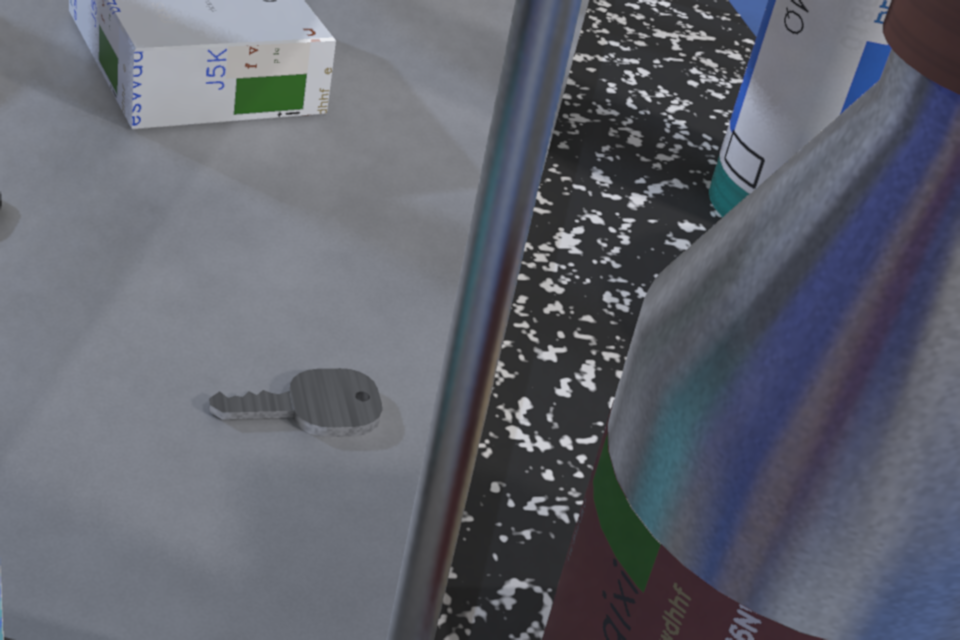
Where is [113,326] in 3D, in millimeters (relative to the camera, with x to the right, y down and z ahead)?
(-99, 2, 381)

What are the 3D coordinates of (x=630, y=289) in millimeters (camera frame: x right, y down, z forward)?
(48, -10, 448)

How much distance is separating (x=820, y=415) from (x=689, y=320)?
0.075ft

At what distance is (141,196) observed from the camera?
433mm

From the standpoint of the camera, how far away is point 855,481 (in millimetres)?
167

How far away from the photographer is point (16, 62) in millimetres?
485

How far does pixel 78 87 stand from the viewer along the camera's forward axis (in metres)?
0.479

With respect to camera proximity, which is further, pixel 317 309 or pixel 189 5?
pixel 189 5

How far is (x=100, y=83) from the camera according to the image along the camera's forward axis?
1.585 ft

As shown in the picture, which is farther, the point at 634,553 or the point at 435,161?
the point at 435,161

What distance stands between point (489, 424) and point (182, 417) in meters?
0.082

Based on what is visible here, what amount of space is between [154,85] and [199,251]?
0.237 feet

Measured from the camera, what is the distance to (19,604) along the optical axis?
0.990 ft

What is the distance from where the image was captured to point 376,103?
1.659 feet

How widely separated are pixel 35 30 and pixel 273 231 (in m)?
0.144

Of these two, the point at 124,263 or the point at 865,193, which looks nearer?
the point at 865,193

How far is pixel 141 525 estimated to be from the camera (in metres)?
0.326
